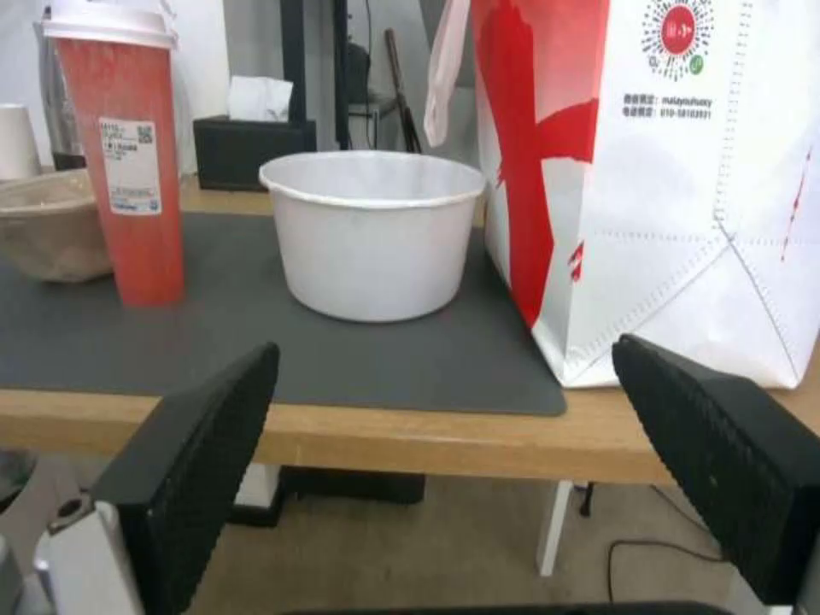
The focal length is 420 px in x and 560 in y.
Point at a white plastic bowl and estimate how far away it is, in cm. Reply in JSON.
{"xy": [373, 231], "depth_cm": 34.4}
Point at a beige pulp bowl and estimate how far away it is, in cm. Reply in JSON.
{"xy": [47, 224], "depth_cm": 37.2}
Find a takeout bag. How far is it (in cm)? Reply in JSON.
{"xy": [675, 183], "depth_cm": 28.5}
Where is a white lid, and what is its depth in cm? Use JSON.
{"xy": [109, 26], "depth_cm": 30.7}
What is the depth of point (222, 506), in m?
0.09
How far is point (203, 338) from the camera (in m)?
0.35
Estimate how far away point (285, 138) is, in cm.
77.3
